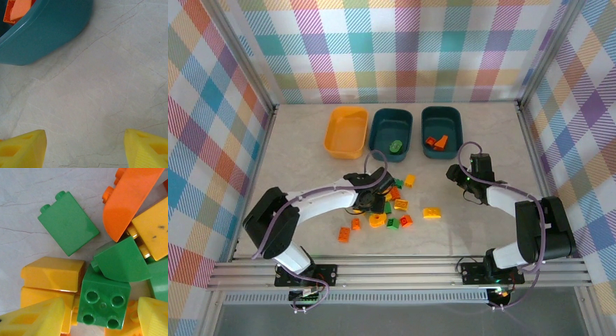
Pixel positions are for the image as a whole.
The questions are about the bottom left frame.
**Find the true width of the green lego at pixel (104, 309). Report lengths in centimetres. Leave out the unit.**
3.0

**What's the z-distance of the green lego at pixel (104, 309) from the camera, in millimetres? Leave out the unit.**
87

